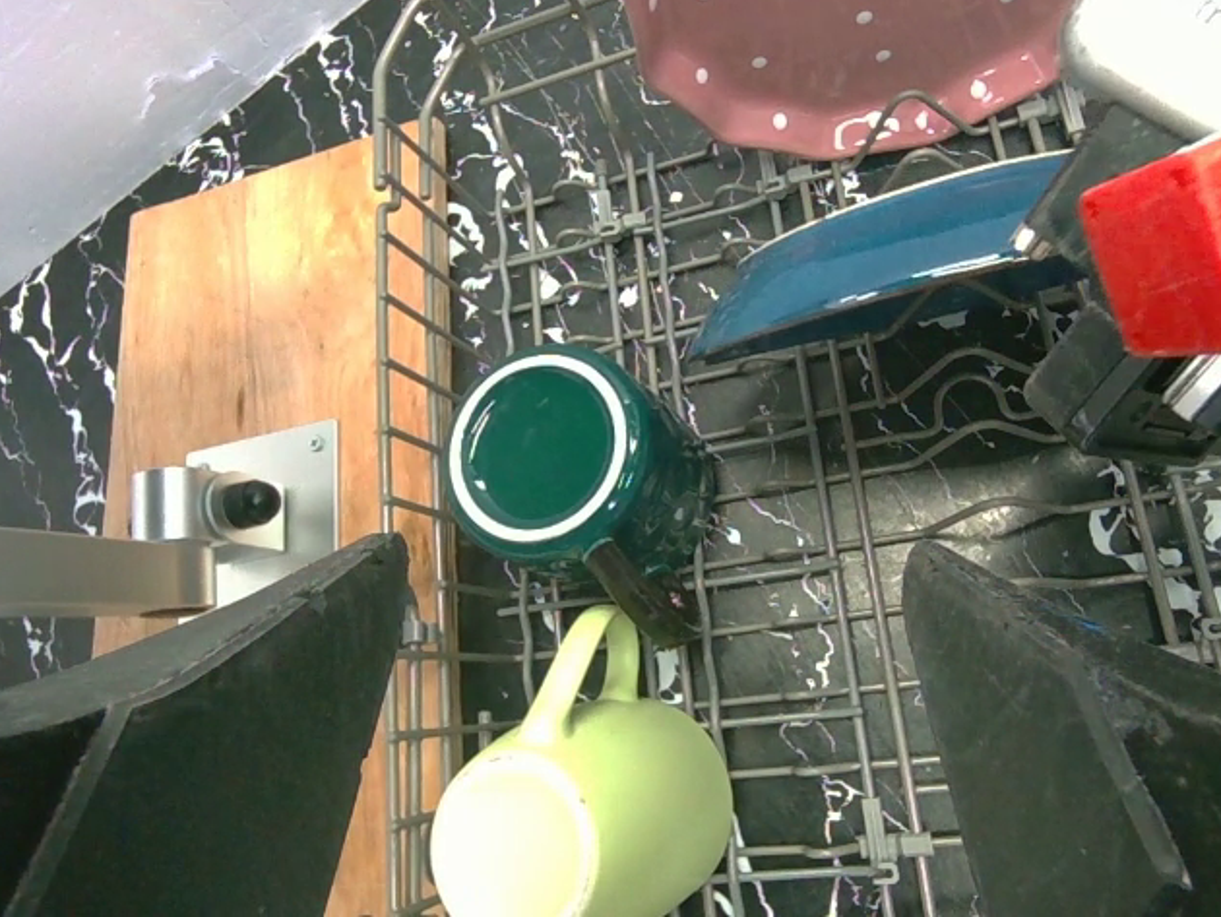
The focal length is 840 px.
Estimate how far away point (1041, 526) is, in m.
0.33
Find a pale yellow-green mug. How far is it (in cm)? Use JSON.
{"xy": [580, 830], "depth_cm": 24.1}
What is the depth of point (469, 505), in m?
0.30
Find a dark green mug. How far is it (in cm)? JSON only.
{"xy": [580, 475], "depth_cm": 28.9}
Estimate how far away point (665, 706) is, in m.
0.33
